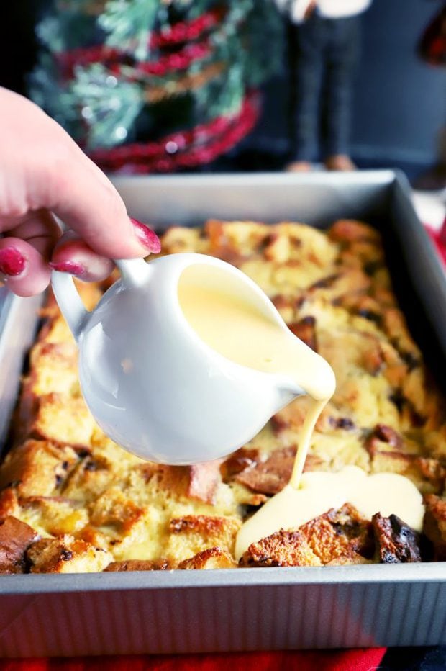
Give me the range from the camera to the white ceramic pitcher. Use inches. Approx. 16 in
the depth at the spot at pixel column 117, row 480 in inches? Approx. 19 in
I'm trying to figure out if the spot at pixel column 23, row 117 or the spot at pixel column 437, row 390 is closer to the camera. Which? The spot at pixel column 23, row 117
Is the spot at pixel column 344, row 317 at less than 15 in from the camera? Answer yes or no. No
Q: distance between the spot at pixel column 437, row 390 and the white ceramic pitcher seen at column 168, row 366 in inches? Approx. 7 in
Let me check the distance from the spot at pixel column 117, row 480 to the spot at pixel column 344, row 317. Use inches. Approx. 7 in
